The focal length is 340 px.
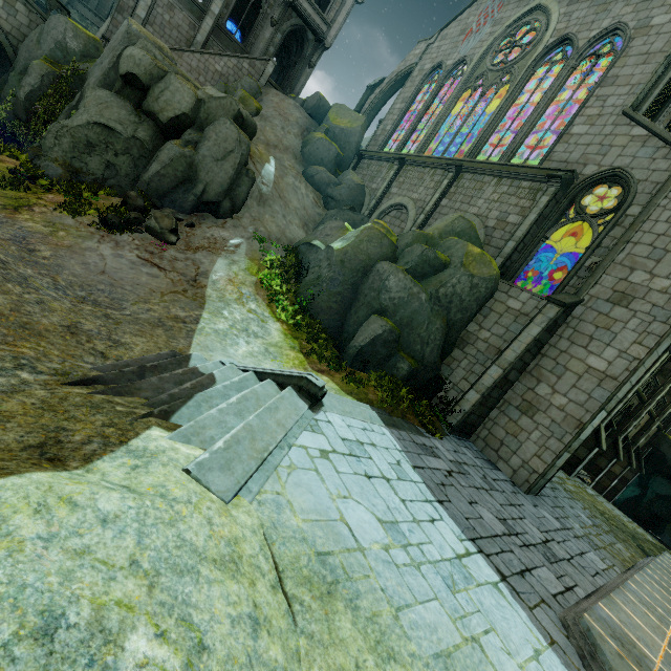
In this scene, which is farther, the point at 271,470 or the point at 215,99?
the point at 215,99

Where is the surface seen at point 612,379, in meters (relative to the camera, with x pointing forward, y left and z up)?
(10.42, -8.61, -1.35)

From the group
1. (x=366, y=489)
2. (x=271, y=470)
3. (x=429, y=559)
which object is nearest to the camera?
(x=271, y=470)

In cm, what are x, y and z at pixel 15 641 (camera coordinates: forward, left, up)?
(149, 142, -136)

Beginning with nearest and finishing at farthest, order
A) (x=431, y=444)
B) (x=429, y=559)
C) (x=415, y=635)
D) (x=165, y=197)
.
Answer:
(x=415, y=635) → (x=429, y=559) → (x=431, y=444) → (x=165, y=197)

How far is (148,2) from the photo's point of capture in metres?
21.3

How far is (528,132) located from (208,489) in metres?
19.8

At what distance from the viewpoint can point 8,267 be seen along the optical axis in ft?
23.7

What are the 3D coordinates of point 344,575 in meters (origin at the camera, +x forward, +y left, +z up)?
(3.72, -0.10, -2.66)

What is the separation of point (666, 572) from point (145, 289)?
19.5 metres

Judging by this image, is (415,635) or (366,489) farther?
(366,489)

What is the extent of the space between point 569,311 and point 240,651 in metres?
13.3

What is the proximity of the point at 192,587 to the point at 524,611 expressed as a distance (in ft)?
17.5

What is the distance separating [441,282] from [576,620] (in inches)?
373

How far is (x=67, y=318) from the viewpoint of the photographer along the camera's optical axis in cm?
681

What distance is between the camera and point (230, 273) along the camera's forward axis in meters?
12.8

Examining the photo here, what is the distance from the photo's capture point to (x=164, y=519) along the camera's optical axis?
8.86 feet

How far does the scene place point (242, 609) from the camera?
260 centimetres

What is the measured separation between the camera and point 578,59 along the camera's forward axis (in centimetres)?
1541

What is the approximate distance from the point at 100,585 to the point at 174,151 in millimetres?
15284

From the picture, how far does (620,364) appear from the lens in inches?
410

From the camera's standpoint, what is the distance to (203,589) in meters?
2.45
